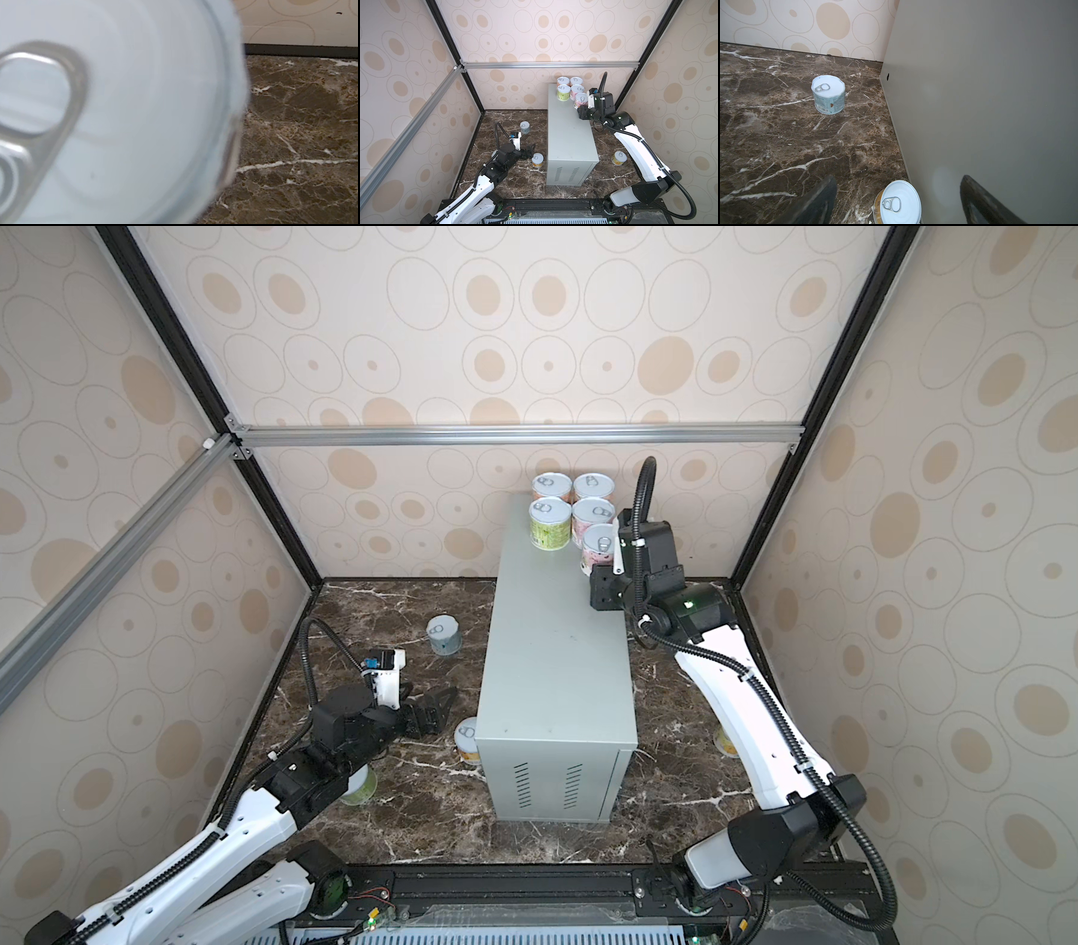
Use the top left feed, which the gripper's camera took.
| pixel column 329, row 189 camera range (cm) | 49.7 |
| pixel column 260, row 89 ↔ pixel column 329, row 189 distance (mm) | 157 |
